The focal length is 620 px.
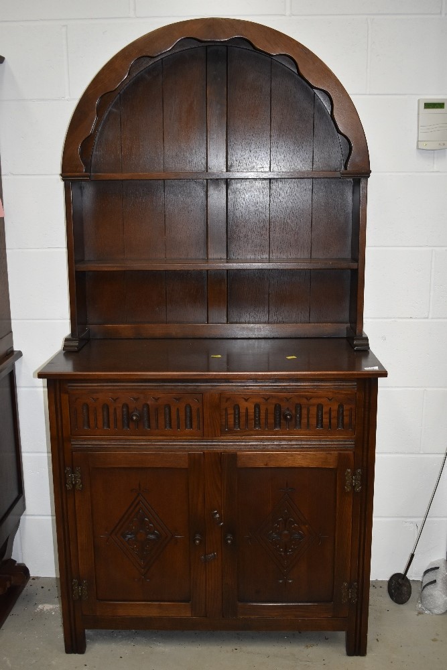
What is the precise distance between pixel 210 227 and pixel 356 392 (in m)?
0.83

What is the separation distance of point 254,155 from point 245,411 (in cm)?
96

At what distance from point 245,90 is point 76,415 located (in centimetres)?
130

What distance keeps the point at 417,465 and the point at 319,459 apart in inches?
27.6

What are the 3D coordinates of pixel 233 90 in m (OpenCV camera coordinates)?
(0.04, -0.89, 2.26)

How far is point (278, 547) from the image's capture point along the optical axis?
2102 mm

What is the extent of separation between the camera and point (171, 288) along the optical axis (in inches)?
94.9

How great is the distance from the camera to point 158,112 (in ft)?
7.50

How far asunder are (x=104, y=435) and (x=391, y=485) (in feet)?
4.02

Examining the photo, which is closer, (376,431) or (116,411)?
(116,411)

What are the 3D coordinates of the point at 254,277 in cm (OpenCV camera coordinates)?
(12, -22, 240)

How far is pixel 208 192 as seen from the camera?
2.32 meters

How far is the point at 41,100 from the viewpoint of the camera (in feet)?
7.59

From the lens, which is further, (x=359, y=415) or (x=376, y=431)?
(x=376, y=431)

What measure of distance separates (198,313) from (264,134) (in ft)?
2.34

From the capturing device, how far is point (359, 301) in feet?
7.30

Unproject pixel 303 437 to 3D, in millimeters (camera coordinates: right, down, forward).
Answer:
(260, 333, 2025)

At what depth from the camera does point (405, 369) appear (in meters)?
2.47

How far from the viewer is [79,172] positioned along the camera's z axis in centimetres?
214

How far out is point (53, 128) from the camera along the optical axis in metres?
2.33
